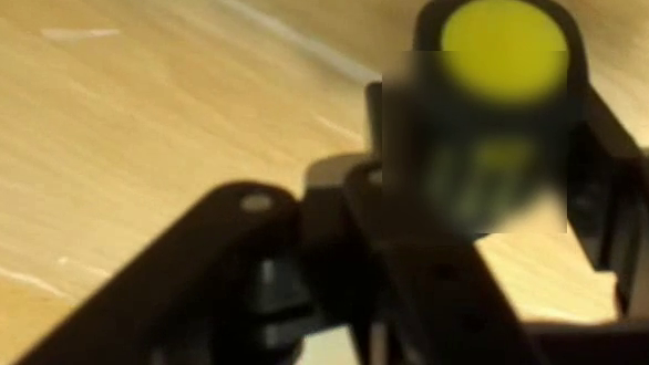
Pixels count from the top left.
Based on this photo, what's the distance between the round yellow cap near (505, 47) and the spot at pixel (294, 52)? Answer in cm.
5.0 centimeters
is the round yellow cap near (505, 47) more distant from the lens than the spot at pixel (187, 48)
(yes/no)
No
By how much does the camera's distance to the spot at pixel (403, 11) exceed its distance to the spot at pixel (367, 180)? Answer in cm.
3.3 centimeters
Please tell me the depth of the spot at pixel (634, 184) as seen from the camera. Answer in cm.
12.7 centimeters
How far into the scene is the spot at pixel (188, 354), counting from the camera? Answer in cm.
10.1 centimeters
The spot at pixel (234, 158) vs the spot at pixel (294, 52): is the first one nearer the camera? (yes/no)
No
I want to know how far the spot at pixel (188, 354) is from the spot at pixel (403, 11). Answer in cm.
8.9 centimeters
